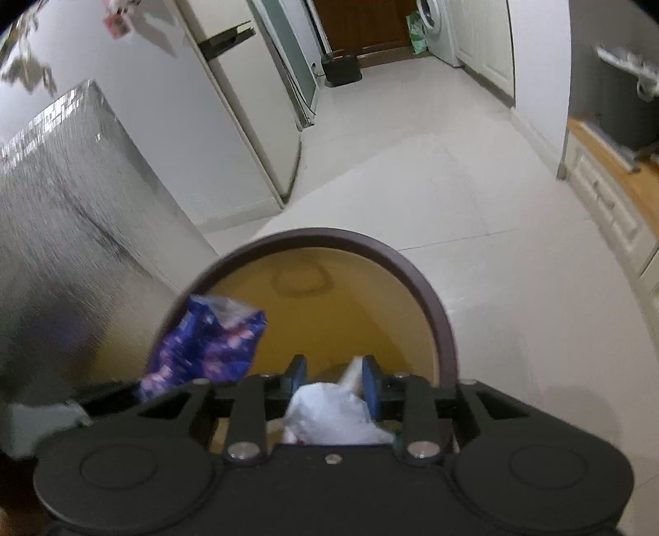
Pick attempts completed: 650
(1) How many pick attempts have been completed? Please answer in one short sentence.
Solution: A total of 650 pick attempts have been completed.
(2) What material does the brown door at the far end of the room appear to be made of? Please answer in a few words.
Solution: Wood
(3) Estimate how far from the lens the point at (506, 78) is. Give it in cm. Number only.
Solution: 102.2
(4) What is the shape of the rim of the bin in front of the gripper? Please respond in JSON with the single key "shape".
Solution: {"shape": "round"}
(5) How far is the point at (271, 153) away from the white plastic bag located at (330, 412) in cm? Number only.
Solution: 110.9
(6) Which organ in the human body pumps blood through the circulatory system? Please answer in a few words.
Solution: The heart
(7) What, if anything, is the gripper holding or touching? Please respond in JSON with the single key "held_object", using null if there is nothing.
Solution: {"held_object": "crumpled white item"}
